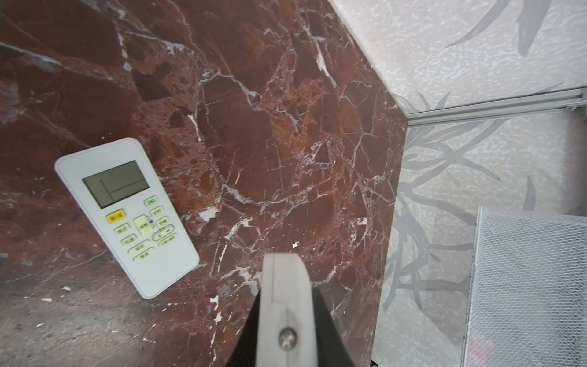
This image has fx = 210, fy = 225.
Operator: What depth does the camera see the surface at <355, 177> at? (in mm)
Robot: Roughly 460 millimetres.
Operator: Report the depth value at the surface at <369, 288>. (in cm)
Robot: Around 54.9 centimetres.
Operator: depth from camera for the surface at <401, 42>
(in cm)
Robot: Its depth is about 45.0 centimetres.
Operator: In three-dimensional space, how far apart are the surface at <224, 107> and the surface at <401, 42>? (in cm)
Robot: My estimate is 43.0 centimetres.
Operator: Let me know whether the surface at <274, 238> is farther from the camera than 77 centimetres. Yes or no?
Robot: No
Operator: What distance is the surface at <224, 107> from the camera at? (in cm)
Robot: The camera is 24.3 centimetres from the surface at <224, 107>.
